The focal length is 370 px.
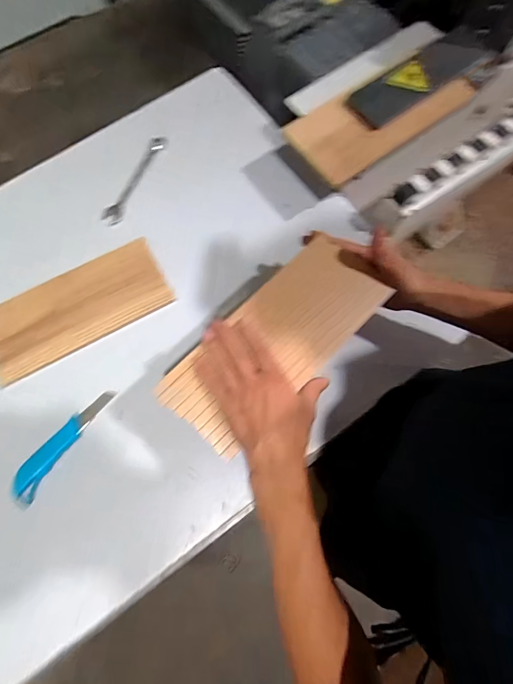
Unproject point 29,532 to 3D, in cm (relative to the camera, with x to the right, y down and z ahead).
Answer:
(-32.8, 27.4, 52.4)

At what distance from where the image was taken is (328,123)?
585mm

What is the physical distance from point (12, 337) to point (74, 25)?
236.9cm

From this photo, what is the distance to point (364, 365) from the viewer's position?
594 mm

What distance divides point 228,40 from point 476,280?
1.394 m

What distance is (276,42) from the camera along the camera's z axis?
69.2cm

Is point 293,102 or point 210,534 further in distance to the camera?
point 293,102

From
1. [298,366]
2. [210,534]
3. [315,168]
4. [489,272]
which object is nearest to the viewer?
[298,366]

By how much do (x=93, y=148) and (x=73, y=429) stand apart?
49.7 centimetres

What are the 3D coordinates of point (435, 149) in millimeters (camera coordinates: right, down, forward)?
(362, -392, 757)

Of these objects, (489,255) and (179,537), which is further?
(489,255)

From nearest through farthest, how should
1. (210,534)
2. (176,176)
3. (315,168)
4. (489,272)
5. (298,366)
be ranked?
(298,366), (210,534), (315,168), (176,176), (489,272)

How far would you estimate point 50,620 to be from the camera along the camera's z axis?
0.482m

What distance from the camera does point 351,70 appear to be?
2.122ft

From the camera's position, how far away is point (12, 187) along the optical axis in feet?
1.926

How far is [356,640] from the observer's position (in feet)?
1.173

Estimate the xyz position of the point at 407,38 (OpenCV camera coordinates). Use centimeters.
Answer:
(28.0, -56.5, 68.1)

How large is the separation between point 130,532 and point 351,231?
59.4 centimetres

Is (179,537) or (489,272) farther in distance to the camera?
(489,272)

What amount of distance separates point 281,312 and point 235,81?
56.4 centimetres

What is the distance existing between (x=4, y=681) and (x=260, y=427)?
47.4cm

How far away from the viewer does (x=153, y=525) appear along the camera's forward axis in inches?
20.73

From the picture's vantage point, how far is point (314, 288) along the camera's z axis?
479 millimetres
